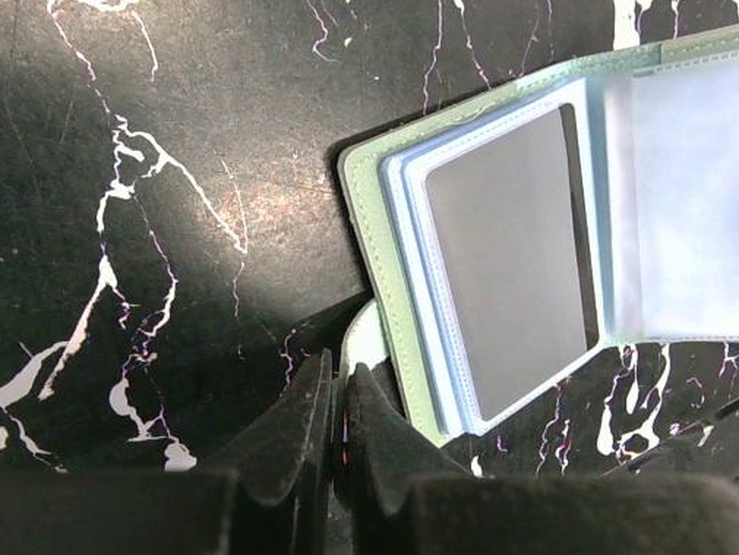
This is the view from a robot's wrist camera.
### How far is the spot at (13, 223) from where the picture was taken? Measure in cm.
11.6 cm

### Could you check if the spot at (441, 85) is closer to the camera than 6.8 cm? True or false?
false

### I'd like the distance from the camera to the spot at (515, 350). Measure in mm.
181 mm

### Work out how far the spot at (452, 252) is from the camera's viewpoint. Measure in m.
0.158 m

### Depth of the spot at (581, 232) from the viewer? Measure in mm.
181 mm

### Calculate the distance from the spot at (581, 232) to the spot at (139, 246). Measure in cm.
12.9 cm

